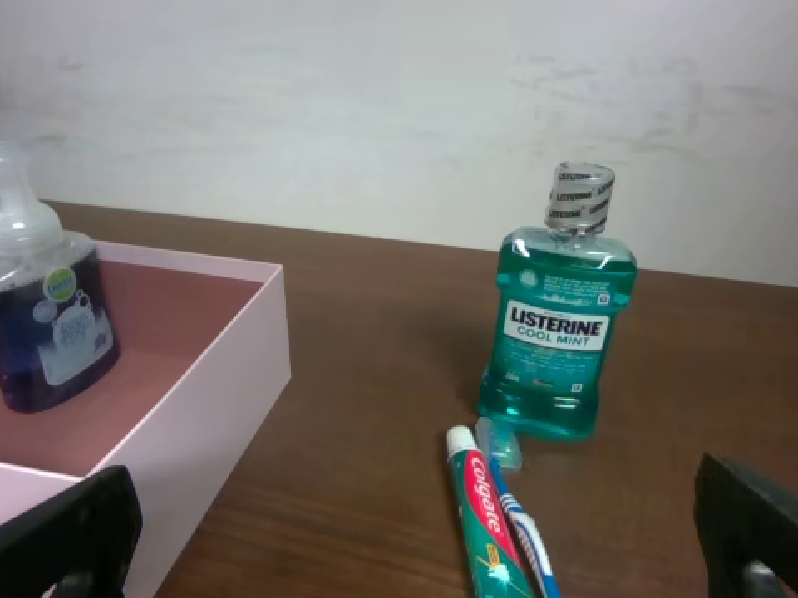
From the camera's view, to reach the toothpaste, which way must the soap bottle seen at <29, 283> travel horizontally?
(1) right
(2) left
1
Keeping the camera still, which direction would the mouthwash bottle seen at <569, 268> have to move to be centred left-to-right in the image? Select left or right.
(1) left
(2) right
1
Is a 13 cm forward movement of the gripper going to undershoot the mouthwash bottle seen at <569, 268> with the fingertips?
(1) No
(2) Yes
2
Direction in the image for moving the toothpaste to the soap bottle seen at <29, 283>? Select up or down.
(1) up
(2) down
1
